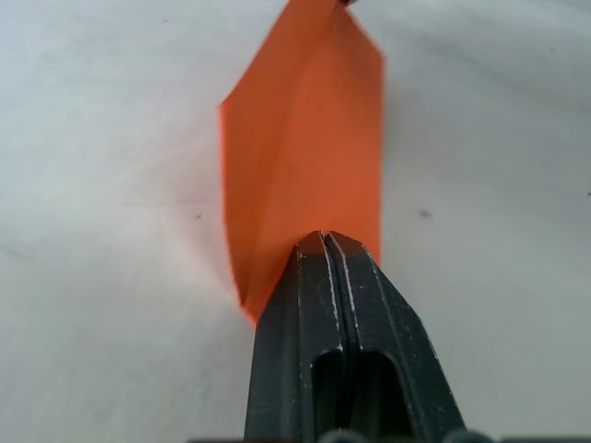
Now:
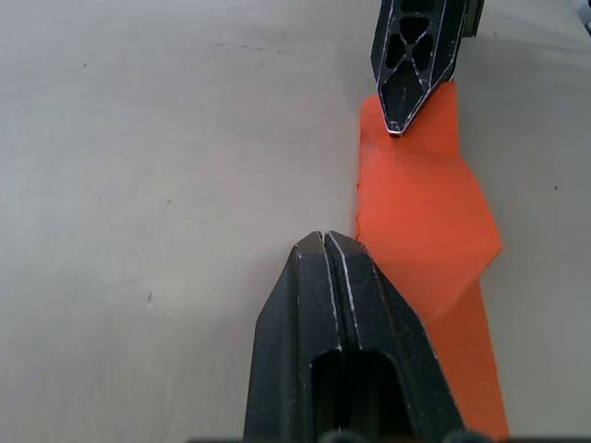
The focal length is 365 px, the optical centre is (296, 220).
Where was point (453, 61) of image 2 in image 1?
moved
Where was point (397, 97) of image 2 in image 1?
moved
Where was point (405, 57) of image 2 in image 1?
moved
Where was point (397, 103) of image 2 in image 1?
moved
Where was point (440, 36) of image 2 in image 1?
moved
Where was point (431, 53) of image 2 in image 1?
moved
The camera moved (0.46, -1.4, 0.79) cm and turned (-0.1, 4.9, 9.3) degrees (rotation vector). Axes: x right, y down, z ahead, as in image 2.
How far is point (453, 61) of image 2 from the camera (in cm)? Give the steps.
Match in image 1: it moved, so can't triangulate
Estimated depth ≈ 12.5 cm
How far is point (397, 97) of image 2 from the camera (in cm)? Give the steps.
Match in image 1: it moved, so can't triangulate
Estimated depth ≈ 13.2 cm
